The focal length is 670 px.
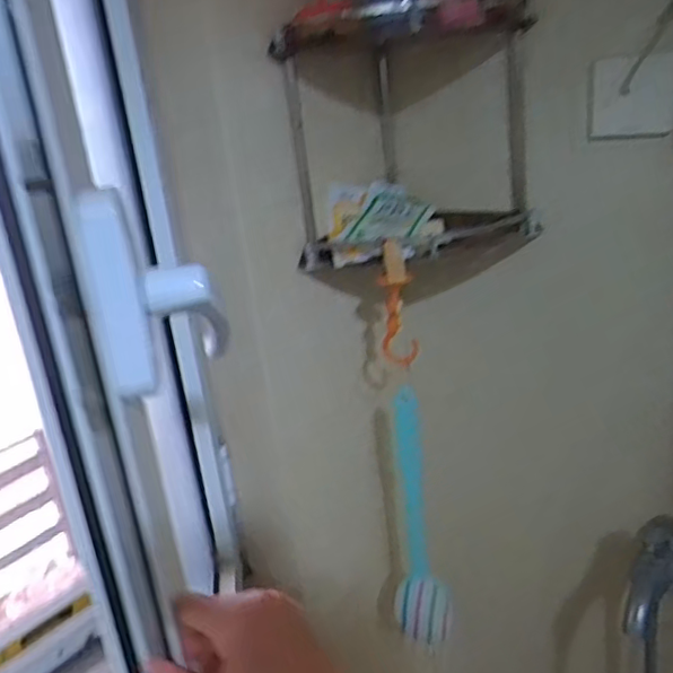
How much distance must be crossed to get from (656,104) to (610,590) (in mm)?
700

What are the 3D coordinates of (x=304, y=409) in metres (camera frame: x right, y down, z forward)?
(-0.044, 0.099, 0.915)

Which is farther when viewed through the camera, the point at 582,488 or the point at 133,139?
the point at 582,488

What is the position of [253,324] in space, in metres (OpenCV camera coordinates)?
(-0.104, -0.015, 0.840)

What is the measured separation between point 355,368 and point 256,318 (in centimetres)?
22.4

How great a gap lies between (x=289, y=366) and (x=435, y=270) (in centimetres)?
28.5

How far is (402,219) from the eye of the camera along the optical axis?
34.81 inches

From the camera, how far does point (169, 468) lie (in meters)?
0.794

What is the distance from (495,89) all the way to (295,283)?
1.195ft

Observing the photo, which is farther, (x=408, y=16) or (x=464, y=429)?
(x=464, y=429)

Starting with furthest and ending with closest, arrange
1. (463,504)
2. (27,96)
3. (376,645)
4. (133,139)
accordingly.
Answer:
(463,504) → (376,645) → (133,139) → (27,96)

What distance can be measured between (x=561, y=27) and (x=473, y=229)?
0.275m

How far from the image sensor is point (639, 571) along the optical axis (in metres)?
0.858

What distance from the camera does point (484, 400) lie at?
1.041 meters

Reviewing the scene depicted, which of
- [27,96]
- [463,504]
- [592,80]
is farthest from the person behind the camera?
[463,504]

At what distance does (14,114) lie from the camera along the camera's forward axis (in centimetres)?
33.6

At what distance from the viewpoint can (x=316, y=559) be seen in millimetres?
960

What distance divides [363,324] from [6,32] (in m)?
0.707

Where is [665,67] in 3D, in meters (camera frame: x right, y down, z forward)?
(0.368, -0.301, 0.751)

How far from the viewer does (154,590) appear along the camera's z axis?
418mm

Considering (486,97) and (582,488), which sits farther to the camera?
(582,488)

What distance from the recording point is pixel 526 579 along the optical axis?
112.0cm

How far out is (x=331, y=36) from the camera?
0.781 metres
